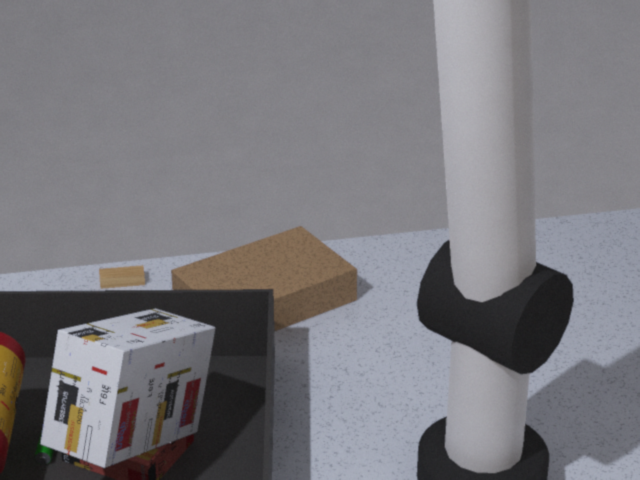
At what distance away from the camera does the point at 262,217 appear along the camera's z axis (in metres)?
2.957

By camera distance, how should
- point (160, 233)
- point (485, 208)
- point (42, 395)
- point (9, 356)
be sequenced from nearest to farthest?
point (485, 208) → point (9, 356) → point (42, 395) → point (160, 233)

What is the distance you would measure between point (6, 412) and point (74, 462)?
90 mm

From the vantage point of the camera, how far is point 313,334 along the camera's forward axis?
4.406 feet

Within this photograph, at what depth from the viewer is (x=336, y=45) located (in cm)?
374.7

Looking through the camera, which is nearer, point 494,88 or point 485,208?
point 494,88

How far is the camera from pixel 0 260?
2808mm

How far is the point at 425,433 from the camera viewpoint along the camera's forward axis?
116.0 centimetres

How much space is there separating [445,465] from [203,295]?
287mm

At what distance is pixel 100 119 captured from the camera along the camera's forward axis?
3360 millimetres

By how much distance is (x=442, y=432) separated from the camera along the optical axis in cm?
116.0

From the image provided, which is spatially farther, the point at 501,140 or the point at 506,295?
the point at 506,295

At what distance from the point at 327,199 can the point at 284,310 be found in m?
1.691

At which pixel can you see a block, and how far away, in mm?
(121, 277), 1409 mm

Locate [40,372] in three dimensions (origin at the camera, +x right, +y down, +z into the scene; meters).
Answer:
(-0.258, 0.122, 1.285)

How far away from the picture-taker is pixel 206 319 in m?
1.286

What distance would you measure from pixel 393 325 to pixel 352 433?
0.171 meters

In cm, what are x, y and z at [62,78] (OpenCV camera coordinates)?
(-65.9, -41.3, 356.3)
